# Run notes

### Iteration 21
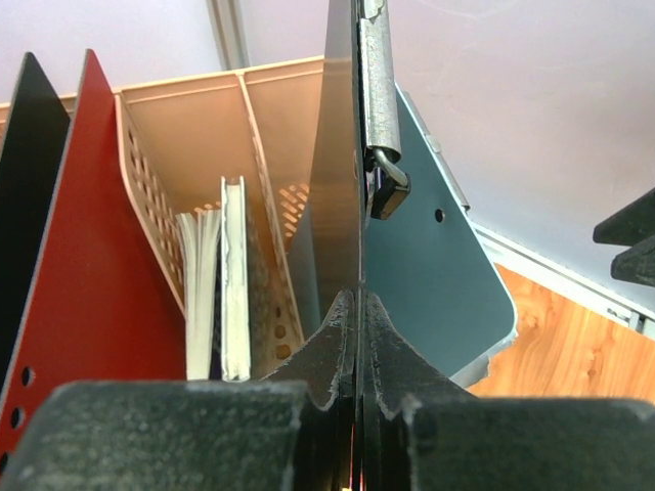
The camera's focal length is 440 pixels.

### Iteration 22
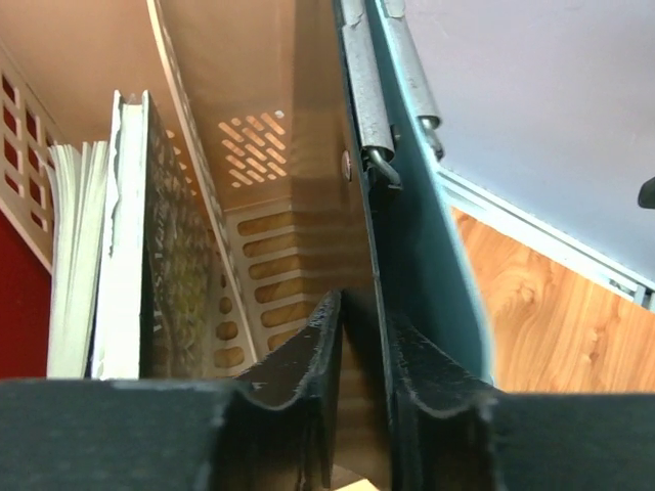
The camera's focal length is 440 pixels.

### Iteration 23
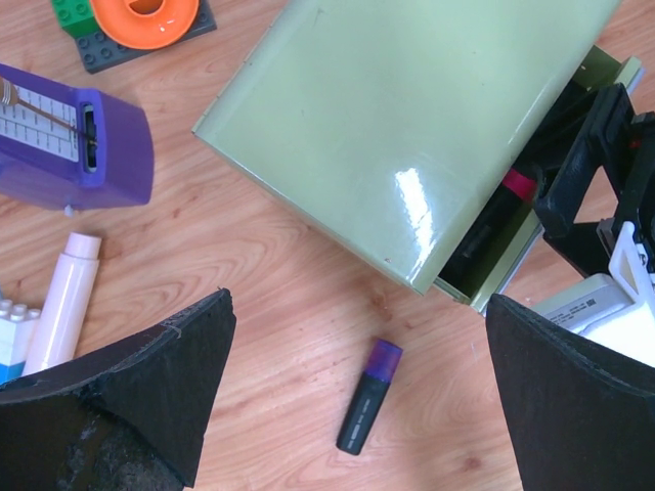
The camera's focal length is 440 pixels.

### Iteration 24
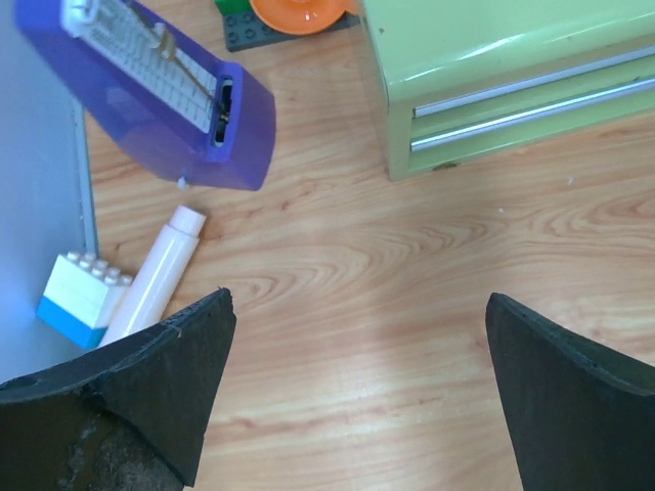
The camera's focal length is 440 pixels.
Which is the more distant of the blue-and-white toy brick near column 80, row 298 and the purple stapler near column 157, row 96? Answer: The blue-and-white toy brick
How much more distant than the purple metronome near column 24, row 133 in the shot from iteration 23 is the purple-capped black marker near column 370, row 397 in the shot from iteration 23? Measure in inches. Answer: 3.1 in
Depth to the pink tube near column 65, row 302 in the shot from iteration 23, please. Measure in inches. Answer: 15.8 in
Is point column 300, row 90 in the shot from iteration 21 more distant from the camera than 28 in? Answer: Nope
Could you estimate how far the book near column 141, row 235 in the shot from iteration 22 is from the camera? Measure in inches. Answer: 7.5 in
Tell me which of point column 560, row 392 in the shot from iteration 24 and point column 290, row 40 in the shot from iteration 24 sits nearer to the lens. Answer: Point column 560, row 392 in the shot from iteration 24
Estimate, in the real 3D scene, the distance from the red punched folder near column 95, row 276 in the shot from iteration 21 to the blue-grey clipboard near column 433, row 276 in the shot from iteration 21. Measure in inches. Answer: 7.0 in
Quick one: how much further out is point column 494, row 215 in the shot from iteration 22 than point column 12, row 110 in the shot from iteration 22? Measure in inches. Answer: 10.3 in
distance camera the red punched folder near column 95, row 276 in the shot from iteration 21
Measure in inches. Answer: 9.3 in
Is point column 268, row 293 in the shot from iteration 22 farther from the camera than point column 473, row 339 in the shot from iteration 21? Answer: Yep
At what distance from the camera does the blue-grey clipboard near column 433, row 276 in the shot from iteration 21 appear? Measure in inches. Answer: 9.6 in
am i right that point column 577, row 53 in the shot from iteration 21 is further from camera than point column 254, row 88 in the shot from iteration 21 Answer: Yep
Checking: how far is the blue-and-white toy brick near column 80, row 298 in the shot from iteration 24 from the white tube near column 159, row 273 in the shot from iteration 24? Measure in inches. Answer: 2.7 in
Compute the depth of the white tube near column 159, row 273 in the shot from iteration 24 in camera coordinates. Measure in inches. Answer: 15.0 in
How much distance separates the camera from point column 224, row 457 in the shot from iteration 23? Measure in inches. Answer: 16.3 in
